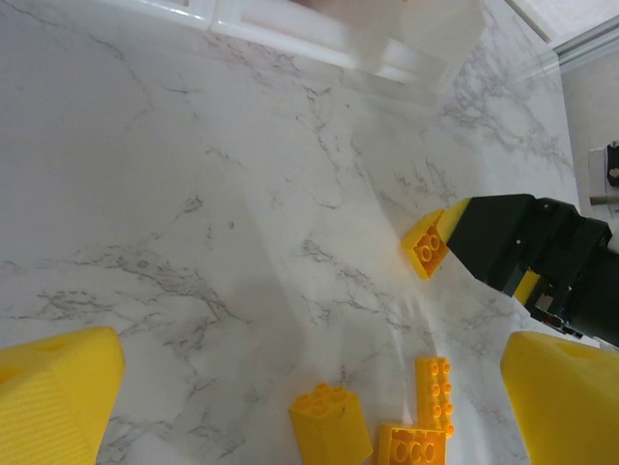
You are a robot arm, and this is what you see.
What's the range from the camera to point (354, 387)? -> 0.271 metres
How far is point (170, 334) from where the picture was taken? -> 0.203 metres
For this photo, is point (564, 102) or point (134, 65) closer to the camera? -> point (134, 65)
How far is point (346, 18) from me, looking through this camera? -> 0.281 metres
What depth does the camera see point (311, 235) at? -> 0.272 metres
For the log: distance between point (346, 18) and point (311, 235)? -> 0.164 metres
